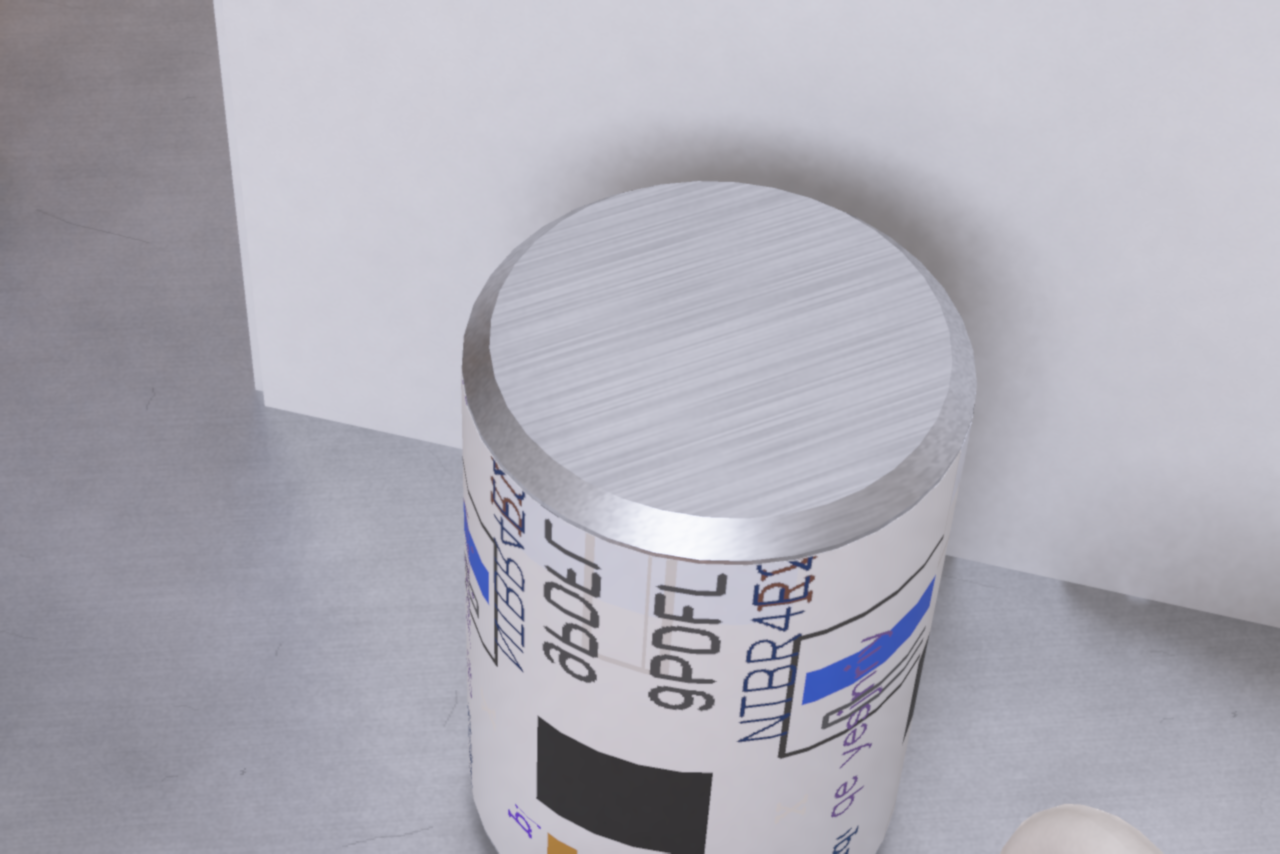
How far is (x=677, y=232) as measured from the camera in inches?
15.15

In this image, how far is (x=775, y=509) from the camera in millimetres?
350

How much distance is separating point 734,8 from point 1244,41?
78 mm

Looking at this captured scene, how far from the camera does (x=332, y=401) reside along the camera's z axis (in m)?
0.500

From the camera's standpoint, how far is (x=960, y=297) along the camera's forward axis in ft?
1.438

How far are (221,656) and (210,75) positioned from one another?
158mm

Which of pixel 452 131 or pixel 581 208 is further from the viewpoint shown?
pixel 452 131

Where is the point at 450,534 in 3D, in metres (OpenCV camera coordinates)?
(-0.035, 0.020, 0.486)

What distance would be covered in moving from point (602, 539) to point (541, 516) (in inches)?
0.41

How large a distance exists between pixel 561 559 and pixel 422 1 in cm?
10.8

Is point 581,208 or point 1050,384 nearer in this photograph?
point 581,208

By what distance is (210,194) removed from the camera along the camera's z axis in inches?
21.44

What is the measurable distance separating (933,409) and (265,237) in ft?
0.512

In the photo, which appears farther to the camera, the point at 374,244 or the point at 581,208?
the point at 374,244

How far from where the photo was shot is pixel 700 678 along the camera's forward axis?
369mm

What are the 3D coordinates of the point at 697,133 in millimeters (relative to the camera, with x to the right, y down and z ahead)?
(9, -48, 426)

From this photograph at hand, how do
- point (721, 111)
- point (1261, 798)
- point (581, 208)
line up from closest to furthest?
point (581, 208)
point (721, 111)
point (1261, 798)

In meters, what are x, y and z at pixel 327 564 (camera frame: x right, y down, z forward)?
(-0.058, 0.025, 0.481)

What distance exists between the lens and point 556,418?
14.15 inches

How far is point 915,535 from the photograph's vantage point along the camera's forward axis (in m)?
0.365

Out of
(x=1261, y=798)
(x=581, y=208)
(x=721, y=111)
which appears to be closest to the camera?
(x=581, y=208)

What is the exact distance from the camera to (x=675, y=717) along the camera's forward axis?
377mm
